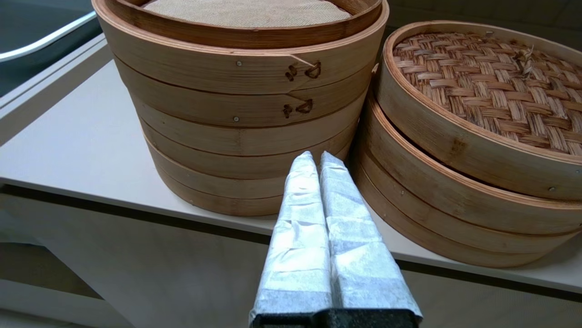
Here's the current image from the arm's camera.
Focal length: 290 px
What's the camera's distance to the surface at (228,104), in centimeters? Close to 22.6 cm.
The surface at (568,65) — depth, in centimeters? The depth is 32.0 cm.
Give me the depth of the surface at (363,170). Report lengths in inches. 13.9 in from the camera.
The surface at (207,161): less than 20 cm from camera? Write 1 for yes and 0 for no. 0
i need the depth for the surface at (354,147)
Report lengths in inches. Depth: 14.5 in.
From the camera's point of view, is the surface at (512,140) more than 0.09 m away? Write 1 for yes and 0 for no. 1
